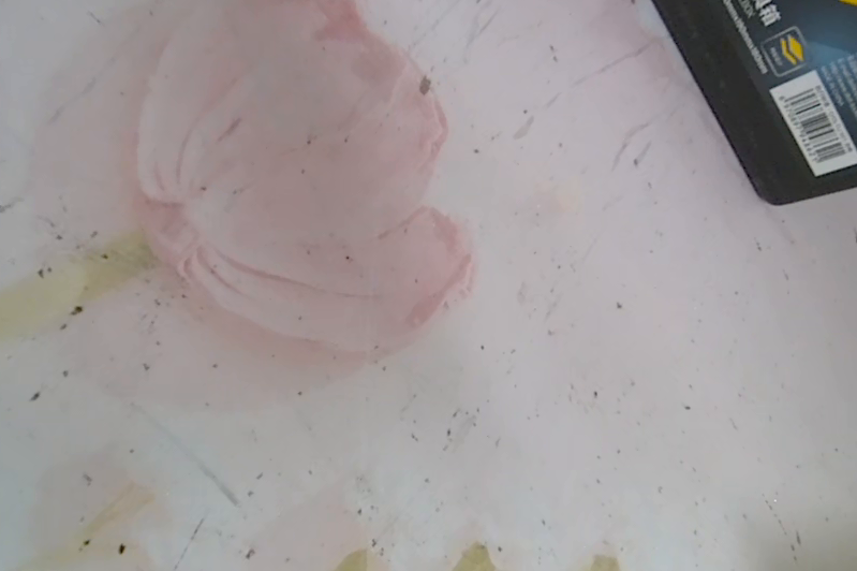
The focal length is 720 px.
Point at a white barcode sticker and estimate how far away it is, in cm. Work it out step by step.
Position in the image: (802, 98)
Opposite edges: (792, 79), (838, 170)
Apparent size = √((838 - 792)² + (170 - 79)²) = 102 px
Physical size ≈ 4.1 cm
Depth = focal length · physical size / apparent size = 720 · 4.1 / 102 = 28.9 cm
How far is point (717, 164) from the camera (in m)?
0.33
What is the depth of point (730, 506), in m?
0.30
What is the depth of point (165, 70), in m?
0.20
